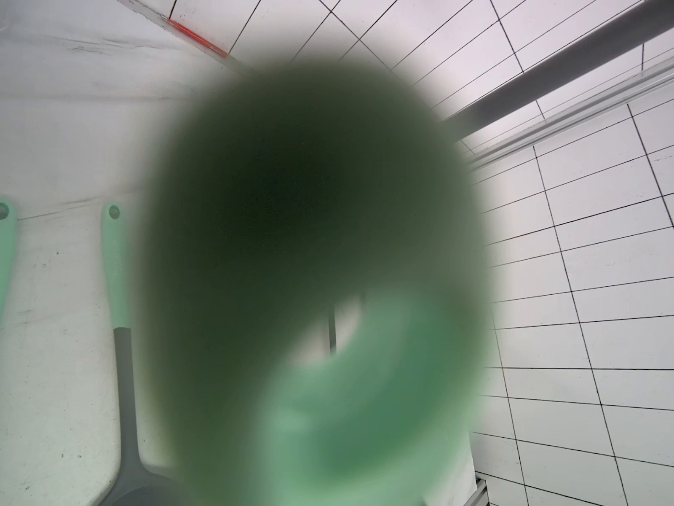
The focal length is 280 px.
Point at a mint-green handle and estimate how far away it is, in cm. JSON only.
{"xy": [114, 236], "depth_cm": 26.2}
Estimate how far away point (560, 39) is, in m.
0.443
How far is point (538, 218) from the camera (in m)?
0.623
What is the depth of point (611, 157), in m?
0.549
